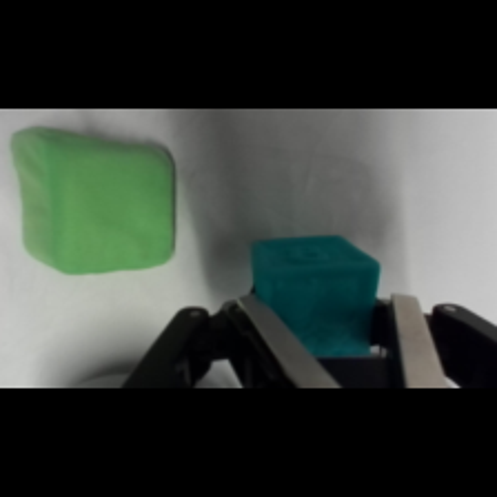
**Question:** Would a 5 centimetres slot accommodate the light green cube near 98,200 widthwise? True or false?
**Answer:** false

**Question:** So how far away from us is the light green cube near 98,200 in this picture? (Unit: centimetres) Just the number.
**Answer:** 14.2

